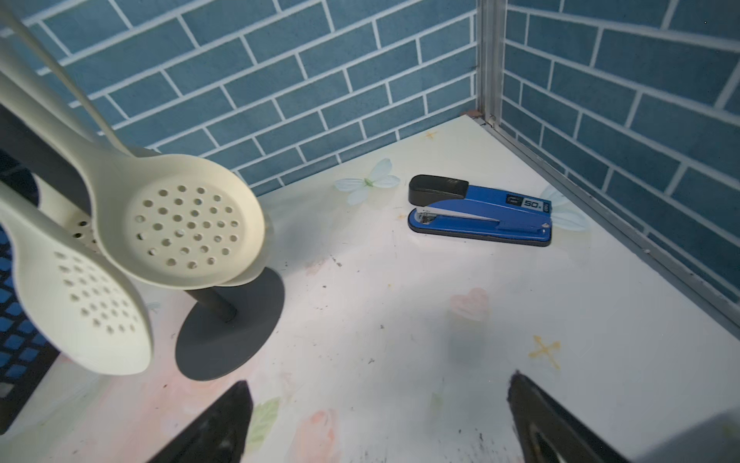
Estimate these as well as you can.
Horizontally, the blue stapler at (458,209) is offset from the gripper to the right.
